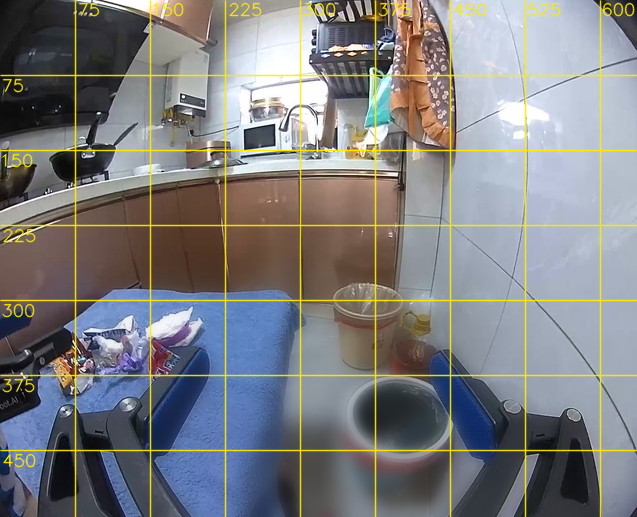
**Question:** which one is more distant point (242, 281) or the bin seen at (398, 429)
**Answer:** Point (242, 281).

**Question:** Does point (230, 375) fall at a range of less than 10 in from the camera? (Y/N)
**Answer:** N.

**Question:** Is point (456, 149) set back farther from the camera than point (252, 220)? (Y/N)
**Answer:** N.

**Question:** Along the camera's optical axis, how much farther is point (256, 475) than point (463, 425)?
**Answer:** 5.7 in.

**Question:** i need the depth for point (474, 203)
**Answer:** 21.5 in.

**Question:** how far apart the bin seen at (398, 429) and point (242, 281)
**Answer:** 44.1 in.

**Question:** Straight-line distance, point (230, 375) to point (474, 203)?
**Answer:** 25.1 in.

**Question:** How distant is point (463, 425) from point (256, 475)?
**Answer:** 10.4 in.

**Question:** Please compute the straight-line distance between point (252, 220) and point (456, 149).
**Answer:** 38.9 in.

